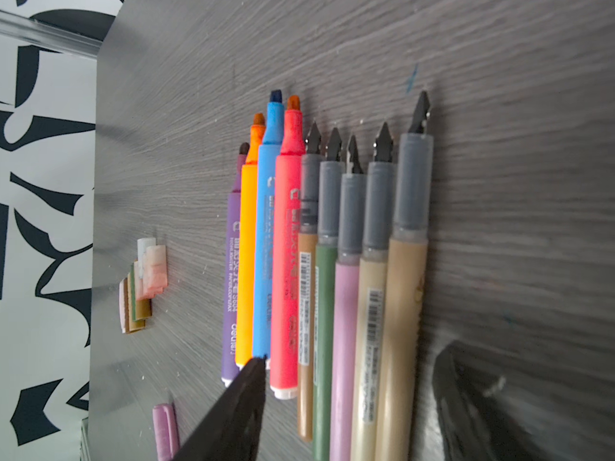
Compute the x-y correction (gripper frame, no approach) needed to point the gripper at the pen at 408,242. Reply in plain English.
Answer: Go 18 millimetres right and 31 millimetres up.
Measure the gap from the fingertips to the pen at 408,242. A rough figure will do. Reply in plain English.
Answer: Estimated at 40 millimetres.
